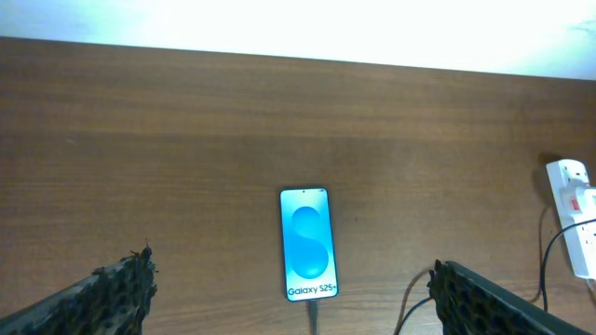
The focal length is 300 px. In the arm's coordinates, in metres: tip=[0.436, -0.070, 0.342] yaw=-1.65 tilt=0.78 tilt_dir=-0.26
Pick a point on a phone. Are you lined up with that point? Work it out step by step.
Phone: pixel (307, 235)
Spot straight below the gripper: (251, 266)
Offset right in the picture ~ 0.079 m
Offset up in the picture ~ 0.044 m
Picture right, in the arm's axes = (cos(yaw), sin(yaw)) = (cos(-1.65), sin(-1.65)) = (-0.079, -0.997)
Picture up, in the arm's axes = (-sin(yaw), cos(yaw)) = (0.997, -0.079)
Move = offset right * picture right + offset up * picture up = 0.079 * (-0.079, -0.997) + 0.044 * (0.997, -0.079) = (0.038, -0.082) m
Goal = tip + move = (0.436, -0.070) + (0.038, -0.082) = (0.474, -0.152) m
Distance to move = sqrt(0.038**2 + (-0.082)**2) = 0.090 m
Lined up (within 0.02 m)? 0.090 >= 0.02, so no
